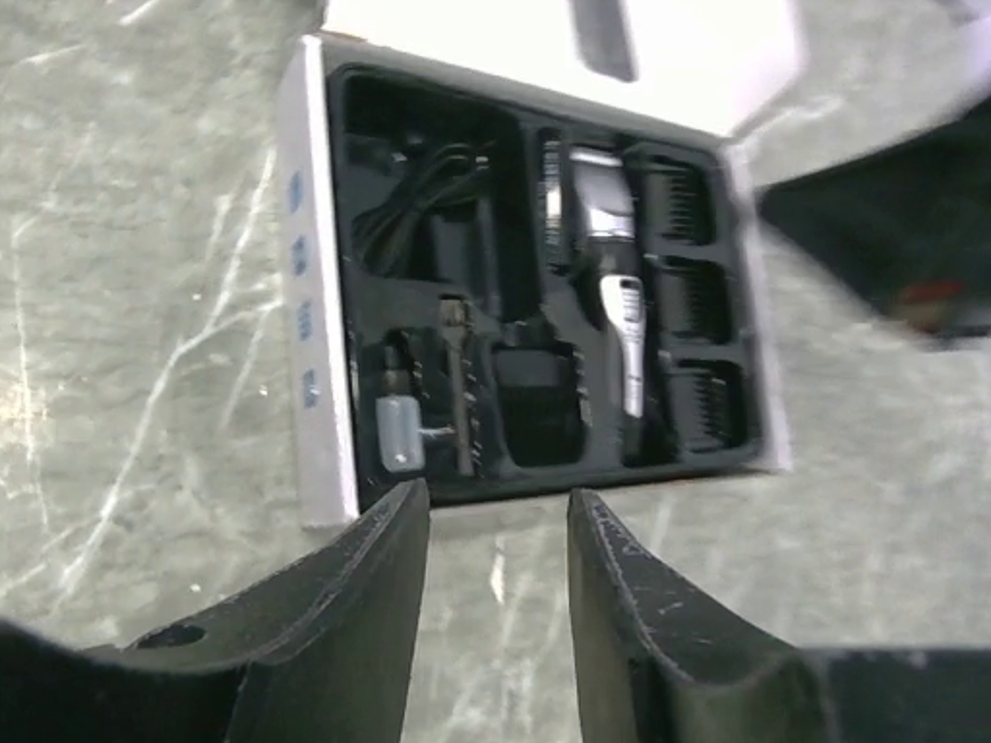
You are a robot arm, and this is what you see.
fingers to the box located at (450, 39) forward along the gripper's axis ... 11 inches
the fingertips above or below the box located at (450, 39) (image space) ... below
